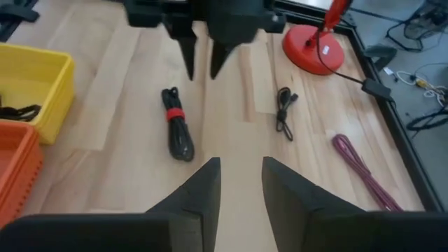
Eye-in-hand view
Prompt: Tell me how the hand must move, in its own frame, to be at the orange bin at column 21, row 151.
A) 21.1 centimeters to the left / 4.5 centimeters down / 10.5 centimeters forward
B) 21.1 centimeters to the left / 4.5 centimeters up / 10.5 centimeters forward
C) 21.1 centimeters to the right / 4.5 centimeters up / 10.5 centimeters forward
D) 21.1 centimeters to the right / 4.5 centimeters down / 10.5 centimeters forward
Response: A) 21.1 centimeters to the left / 4.5 centimeters down / 10.5 centimeters forward

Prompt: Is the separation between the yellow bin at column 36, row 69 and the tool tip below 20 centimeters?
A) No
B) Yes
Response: A) No

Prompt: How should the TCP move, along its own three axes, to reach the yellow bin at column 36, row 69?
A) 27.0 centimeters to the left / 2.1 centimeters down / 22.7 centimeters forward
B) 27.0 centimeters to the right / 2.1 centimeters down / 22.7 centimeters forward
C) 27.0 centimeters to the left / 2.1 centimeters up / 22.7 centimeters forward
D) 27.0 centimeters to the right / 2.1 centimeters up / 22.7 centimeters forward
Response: C) 27.0 centimeters to the left / 2.1 centimeters up / 22.7 centimeters forward

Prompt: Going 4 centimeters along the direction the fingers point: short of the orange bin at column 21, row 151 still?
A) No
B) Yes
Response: B) Yes

